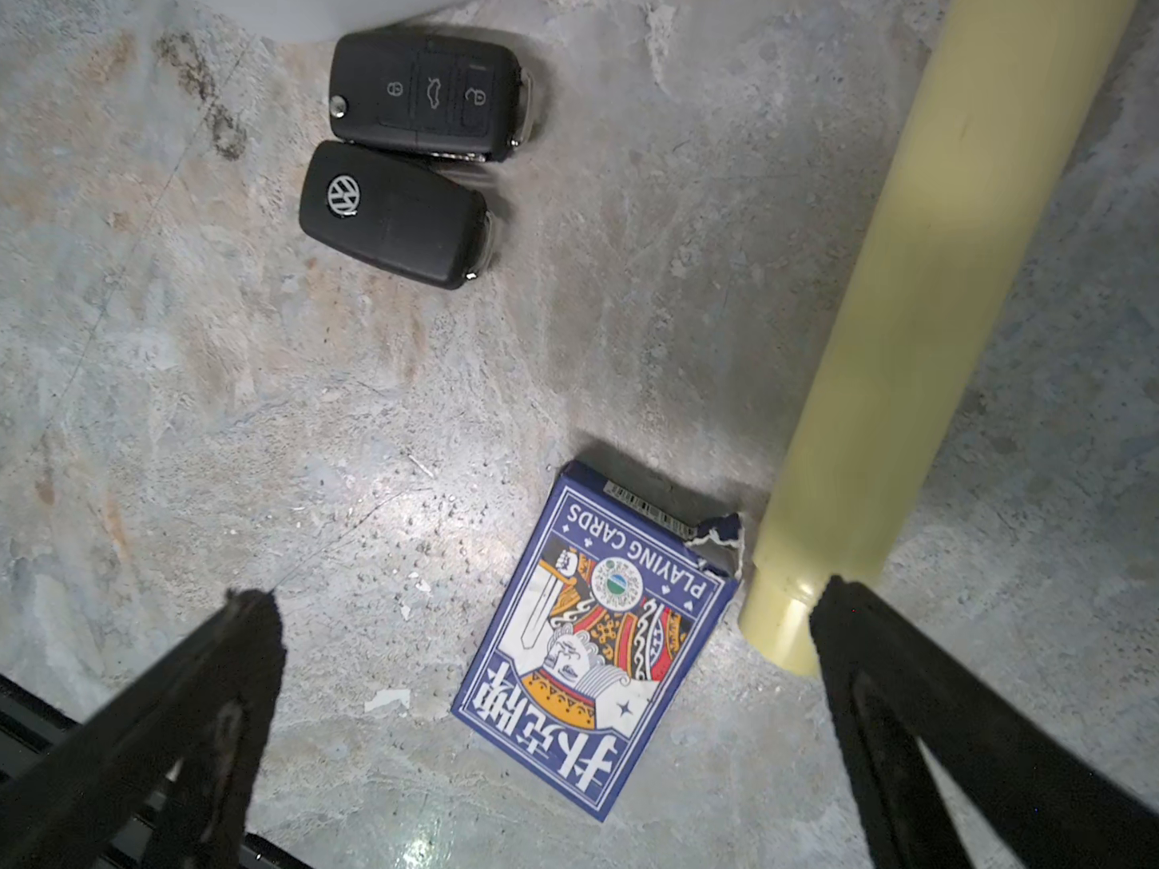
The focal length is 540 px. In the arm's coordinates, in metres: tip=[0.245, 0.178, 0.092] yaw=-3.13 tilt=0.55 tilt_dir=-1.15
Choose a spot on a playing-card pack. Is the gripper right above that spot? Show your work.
Playing-card pack: at (594, 639)
Going straight down, the gripper lands at: (597, 573)
Error right in the image ≈ 0.000 m
Error up in the image ≈ -0.019 m
Image right, in the arm's axes = (cos(yaw), sin(yaw)) = (cos(-3.13), sin(-3.13)) = (-1.000, -0.012)
Image up, in the arm's axes = (-sin(yaw), cos(yaw)) = (0.012, -1.000)
Move = error right · image right + error up · image up = 0.000 · (-1.000, -0.012) + (-0.019) · (0.012, -1.000) = (0.000, 0.019) m
Goal = tip + move = (0.245, 0.178) + (0.000, 0.019) = (0.245, 0.197) m
Distance to move = √(0.000² + 0.019²) = 0.019 m
Lined up (within 0.02 m)? 0.019 < 0.02, so yes
